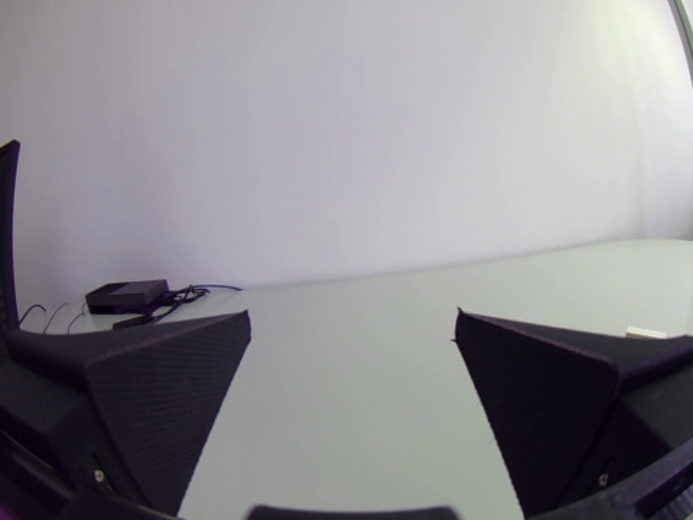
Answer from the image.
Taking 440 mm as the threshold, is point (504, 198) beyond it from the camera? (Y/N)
Y
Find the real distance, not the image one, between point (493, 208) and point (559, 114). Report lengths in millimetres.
338 mm
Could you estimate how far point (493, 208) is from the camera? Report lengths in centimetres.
75.3 cm
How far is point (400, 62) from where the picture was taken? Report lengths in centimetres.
66.3 cm
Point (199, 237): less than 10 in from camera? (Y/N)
N
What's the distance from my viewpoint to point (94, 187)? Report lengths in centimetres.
74.3 cm
